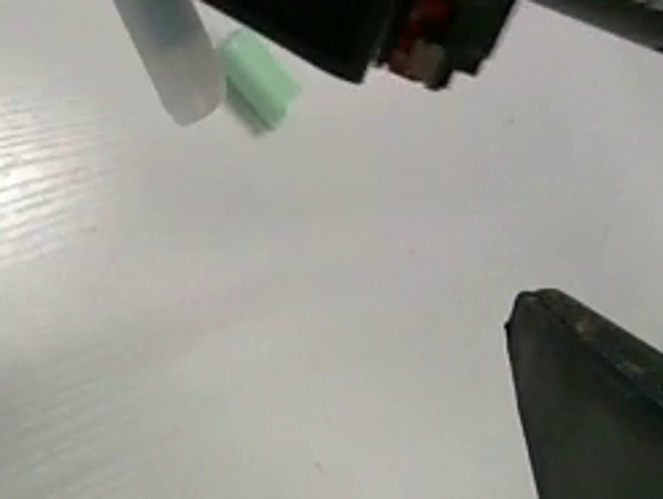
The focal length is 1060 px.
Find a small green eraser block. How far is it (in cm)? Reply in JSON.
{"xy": [260, 82], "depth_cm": 46.1}
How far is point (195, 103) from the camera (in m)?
0.272
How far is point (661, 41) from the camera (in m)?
0.222
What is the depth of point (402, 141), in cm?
52.1
